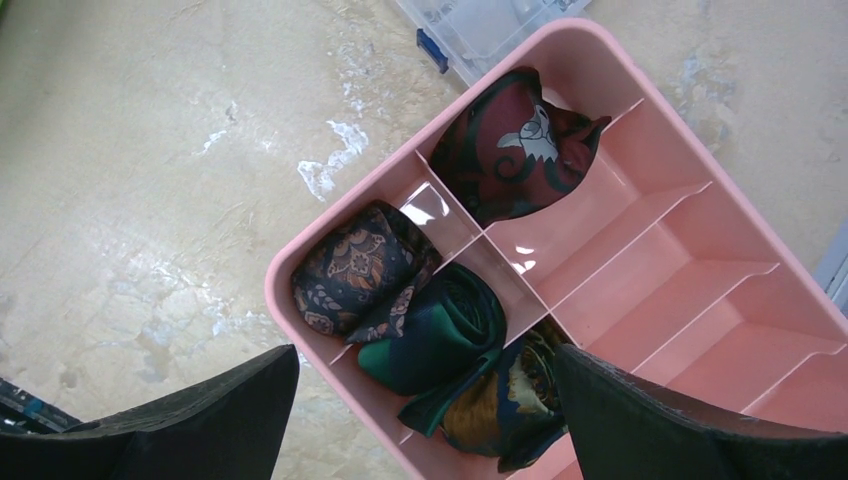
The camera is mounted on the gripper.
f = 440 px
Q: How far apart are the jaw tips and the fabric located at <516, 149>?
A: ~13.1 centimetres
